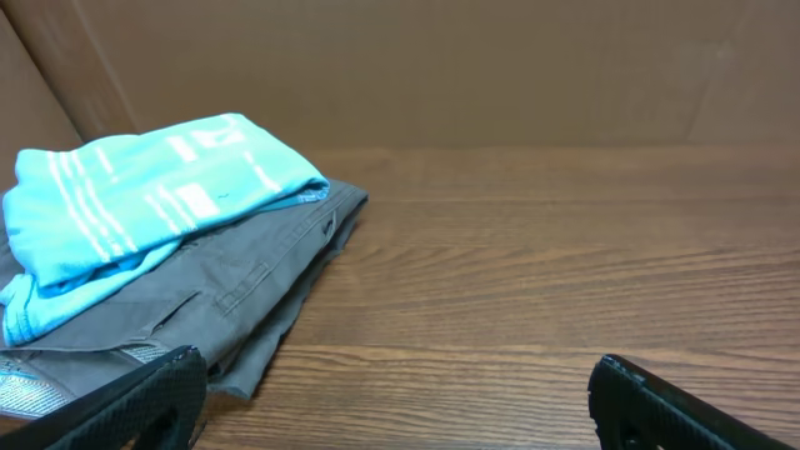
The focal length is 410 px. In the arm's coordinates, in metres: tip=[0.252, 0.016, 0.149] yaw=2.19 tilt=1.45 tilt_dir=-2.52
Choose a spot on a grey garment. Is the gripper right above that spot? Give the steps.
Grey garment: pixel (218, 299)
Going straight down, the gripper lands: below the picture
Gap right in the picture ≈ -0.114 m
Gap up in the picture ≈ 0.122 m
Picture right, in the arm's axes = (cos(yaw), sin(yaw)) = (cos(2.19), sin(2.19)) = (-0.580, 0.814)
Picture up, in the arm's axes = (-sin(yaw), cos(yaw)) = (-0.814, -0.580)
Move = gap right × picture right + gap up × picture up = -0.114 × (-0.580, 0.814) + 0.122 × (-0.814, -0.580) = (-0.033, -0.164) m
Target = tip + move = (0.252, 0.016) + (-0.033, -0.164) = (0.219, -0.148) m
Length of the move = √((-0.033)² + (-0.164)²) = 0.167 m
Lined up (within 0.02 m)? 0.167 ≥ 0.02, so no
